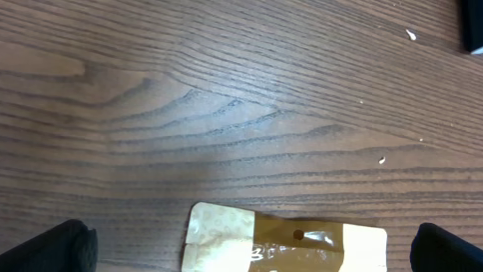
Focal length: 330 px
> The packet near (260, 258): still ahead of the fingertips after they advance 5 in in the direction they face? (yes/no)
no
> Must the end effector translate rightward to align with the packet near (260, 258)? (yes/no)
yes
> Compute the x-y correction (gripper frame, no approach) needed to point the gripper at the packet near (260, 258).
0.4 in to the right, 4.0 in down
